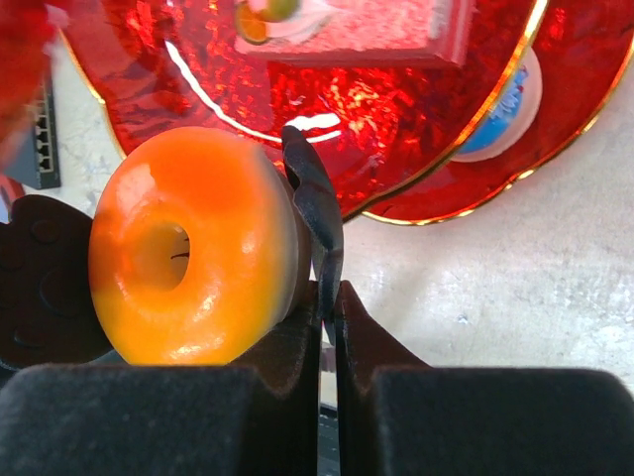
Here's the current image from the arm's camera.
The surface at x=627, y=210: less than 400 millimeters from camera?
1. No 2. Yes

2. Yes

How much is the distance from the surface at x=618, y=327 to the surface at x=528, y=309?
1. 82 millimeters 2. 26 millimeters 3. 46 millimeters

3. 46 millimeters

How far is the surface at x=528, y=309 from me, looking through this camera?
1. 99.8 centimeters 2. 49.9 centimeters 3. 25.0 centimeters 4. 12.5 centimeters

3. 25.0 centimeters

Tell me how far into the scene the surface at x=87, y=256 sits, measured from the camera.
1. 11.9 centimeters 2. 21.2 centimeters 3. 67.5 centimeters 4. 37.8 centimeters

1. 11.9 centimeters

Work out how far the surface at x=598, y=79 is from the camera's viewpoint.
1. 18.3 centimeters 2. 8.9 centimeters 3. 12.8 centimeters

1. 18.3 centimeters

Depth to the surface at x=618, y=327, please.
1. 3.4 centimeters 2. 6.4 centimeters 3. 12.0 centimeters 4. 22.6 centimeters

4. 22.6 centimeters

